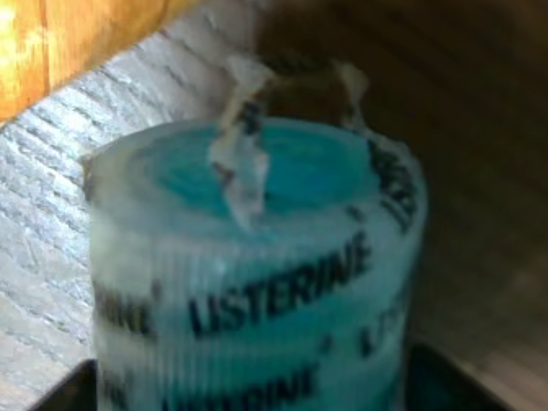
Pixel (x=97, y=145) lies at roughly 8.3 cm from the camera.
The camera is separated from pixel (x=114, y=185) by 6.2 cm.
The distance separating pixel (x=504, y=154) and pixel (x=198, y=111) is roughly 4.6 cm.
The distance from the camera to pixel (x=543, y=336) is 9.6 cm.
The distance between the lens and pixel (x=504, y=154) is 8.1 cm.
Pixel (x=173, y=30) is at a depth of 7.4 cm.
